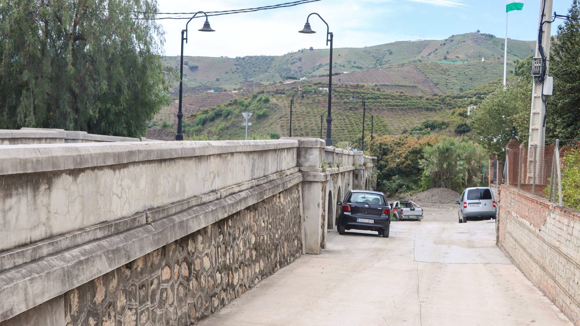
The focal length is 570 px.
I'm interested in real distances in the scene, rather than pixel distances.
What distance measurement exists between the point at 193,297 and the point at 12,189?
125 inches

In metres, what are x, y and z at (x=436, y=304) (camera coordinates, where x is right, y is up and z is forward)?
(2.18, -2.10, 8.42)

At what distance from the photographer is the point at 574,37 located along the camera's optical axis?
59.9 ft

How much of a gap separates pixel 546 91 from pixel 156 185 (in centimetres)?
1412

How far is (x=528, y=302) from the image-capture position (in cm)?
891

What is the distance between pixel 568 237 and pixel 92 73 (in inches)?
771

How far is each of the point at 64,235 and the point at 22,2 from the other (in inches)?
794

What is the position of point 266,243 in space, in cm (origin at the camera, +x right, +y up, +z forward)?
(-40, -134, 950)

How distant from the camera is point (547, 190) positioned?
11.2 m

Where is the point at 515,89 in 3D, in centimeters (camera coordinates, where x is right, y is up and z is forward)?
(1492, 484, 3756)

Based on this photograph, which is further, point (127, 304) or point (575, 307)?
point (575, 307)

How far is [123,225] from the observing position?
14.6 feet

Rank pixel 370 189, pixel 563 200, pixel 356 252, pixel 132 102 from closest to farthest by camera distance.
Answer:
pixel 563 200, pixel 356 252, pixel 132 102, pixel 370 189

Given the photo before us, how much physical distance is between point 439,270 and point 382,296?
406 cm

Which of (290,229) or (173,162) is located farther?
(290,229)

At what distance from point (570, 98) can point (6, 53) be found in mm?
19692

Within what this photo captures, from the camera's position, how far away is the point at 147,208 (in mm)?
5066

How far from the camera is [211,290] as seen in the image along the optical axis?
21.8 ft

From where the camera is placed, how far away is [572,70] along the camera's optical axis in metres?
18.0

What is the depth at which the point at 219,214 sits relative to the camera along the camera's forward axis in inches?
263

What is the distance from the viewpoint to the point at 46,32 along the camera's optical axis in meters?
21.6

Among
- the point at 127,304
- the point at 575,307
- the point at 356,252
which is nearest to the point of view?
the point at 127,304
